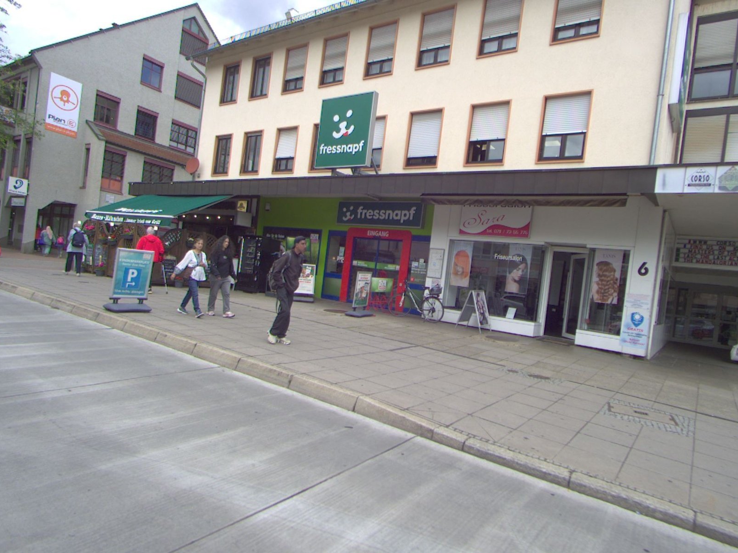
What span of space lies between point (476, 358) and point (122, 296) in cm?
672

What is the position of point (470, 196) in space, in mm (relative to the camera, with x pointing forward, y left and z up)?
(10892, -2459, 1856)

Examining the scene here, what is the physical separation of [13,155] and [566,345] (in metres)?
32.5

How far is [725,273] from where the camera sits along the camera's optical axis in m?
13.7

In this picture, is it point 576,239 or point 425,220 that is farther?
point 425,220

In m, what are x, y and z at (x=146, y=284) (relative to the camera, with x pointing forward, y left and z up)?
(9.23, 4.33, -0.15)

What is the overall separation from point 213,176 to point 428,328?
13.6 metres

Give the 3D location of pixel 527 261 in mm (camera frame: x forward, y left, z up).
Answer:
(11420, -4065, 364)

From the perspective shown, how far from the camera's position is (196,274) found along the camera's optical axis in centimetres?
943

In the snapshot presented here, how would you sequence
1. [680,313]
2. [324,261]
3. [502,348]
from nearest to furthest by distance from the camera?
[502,348] < [324,261] < [680,313]

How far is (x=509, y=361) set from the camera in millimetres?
8079

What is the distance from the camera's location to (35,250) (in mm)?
29120

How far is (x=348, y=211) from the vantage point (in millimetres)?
15305

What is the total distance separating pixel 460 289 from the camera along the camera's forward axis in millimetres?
14009

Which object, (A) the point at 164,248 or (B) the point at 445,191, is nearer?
(B) the point at 445,191

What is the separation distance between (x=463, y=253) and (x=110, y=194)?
2356 cm

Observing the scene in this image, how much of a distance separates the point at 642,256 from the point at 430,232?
18.9 ft

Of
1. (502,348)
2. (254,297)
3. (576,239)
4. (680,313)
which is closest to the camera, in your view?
(502,348)

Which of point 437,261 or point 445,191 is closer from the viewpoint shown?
point 445,191

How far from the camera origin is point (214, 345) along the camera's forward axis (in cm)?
672

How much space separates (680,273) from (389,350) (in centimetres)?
1219

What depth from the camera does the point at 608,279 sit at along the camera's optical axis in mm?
10241

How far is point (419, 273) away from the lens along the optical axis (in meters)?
13.7
